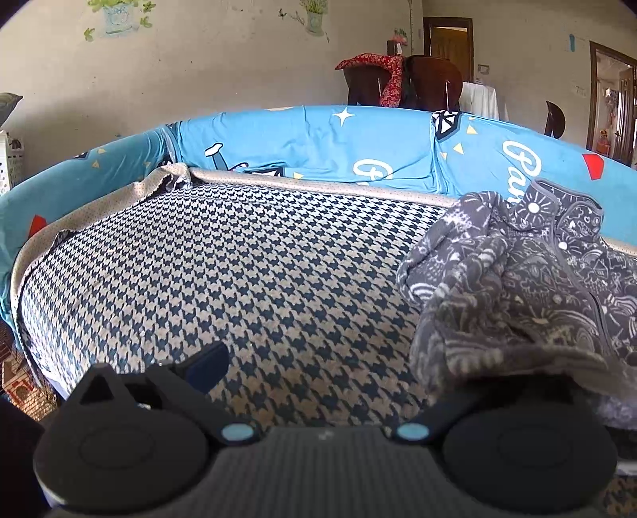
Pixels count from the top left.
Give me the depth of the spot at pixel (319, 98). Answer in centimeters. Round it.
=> 165 centimetres
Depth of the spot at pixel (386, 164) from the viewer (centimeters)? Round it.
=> 53 centimetres
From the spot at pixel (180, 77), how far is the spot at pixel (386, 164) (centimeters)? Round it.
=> 111 centimetres
